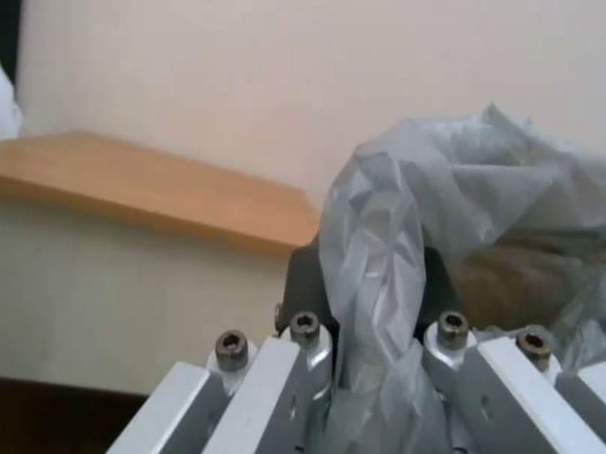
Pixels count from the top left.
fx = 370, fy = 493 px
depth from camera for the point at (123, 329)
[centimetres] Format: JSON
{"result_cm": 39.5}
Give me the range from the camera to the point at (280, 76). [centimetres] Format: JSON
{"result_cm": 68.5}
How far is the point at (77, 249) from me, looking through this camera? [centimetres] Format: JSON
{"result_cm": 37.2}
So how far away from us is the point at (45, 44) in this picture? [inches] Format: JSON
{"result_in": 24.7}
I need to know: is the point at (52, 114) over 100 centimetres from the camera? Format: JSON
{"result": false}
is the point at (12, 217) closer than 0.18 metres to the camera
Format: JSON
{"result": false}
